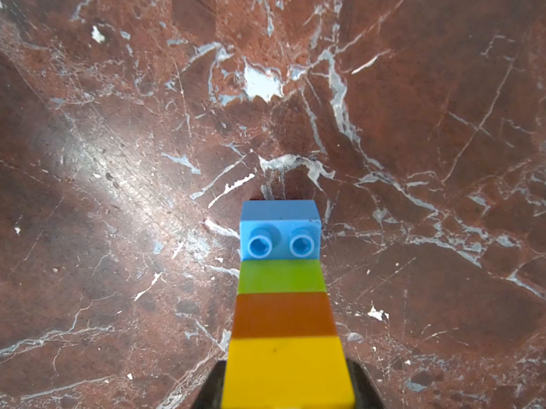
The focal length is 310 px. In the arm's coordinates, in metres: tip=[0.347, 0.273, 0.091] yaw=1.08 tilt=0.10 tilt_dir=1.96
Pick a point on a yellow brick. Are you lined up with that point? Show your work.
Yellow brick: at (287, 401)
Spot straight below the gripper: (286, 374)
Offset right in the image ≈ -0.001 m
Offset up in the image ≈ 0.011 m, ignoring height (the point only appears below the landing spot because of the viewpoint)
Image right, in the arm's axes = (cos(yaw), sin(yaw)) = (cos(1.08), sin(1.08)) = (0.471, 0.882)
Image up, in the arm's axes = (-sin(yaw), cos(yaw)) = (-0.882, 0.471)
Move = offset right * image right + offset up * image up = -0.001 * (0.471, 0.882) + 0.011 * (-0.882, 0.471) = (-0.010, 0.004) m
New position = tip + move = (0.347, 0.273) + (-0.010, 0.004) = (0.337, 0.277) m
Length of the move = sqrt((-0.010)^2 + 0.004^2) = 0.011 m
Lined up (within 0.02 m)? 0.011 < 0.02, so yes
